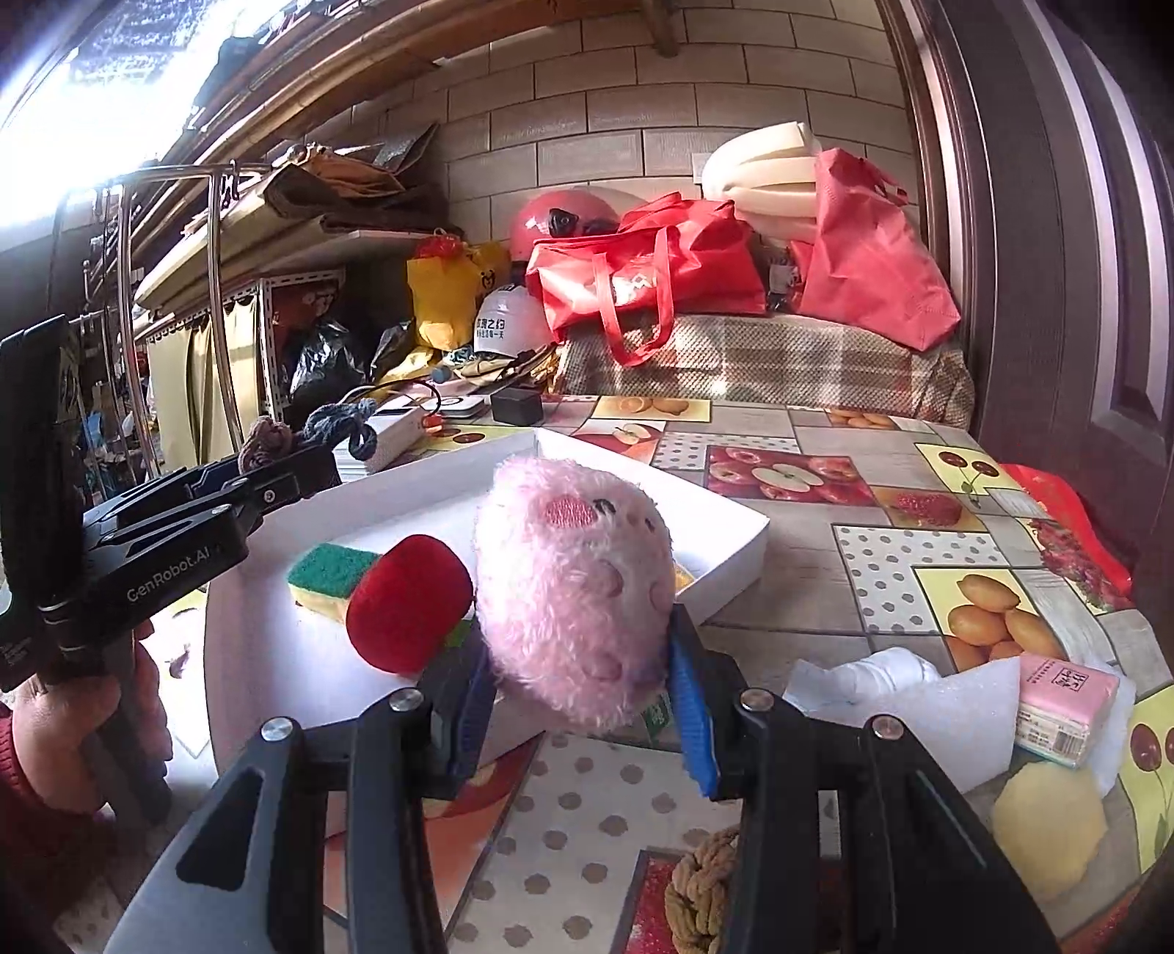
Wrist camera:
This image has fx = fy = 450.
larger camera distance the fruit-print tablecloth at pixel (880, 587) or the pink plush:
The fruit-print tablecloth
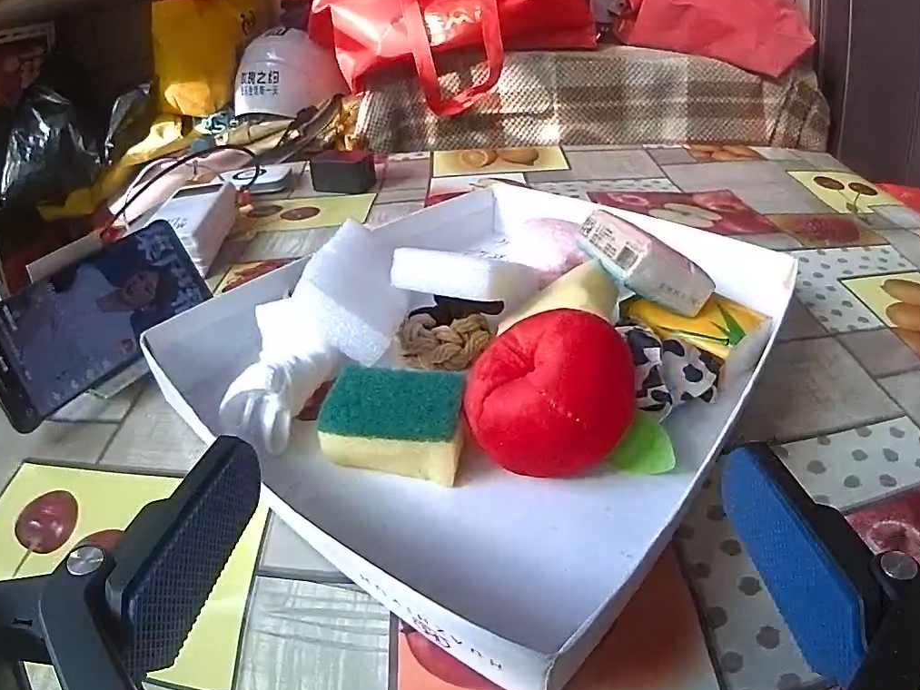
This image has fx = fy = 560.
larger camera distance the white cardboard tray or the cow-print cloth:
The cow-print cloth
